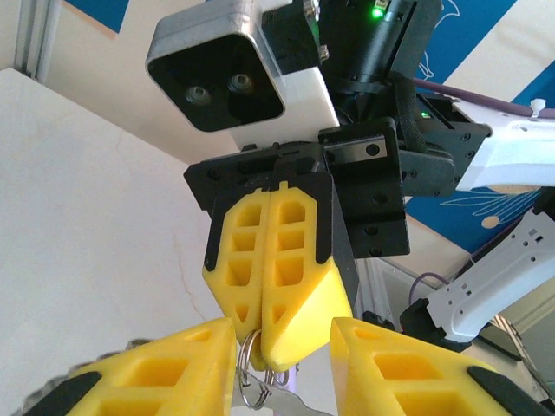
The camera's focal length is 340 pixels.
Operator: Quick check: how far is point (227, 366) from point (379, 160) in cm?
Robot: 11.0cm
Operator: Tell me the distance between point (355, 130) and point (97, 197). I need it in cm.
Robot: Looks like 44.3cm.
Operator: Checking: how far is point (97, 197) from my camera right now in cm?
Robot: It's 48.5cm away.
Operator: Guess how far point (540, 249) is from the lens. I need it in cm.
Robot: The camera is 38.6cm from point (540, 249).
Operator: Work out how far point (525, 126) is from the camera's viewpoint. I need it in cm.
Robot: Roughly 26.0cm.
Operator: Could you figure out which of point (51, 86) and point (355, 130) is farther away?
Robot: Point (51, 86) is the farther one.
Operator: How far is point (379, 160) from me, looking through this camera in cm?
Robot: Maybe 15.5cm.
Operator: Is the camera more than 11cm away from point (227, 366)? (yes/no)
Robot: No.
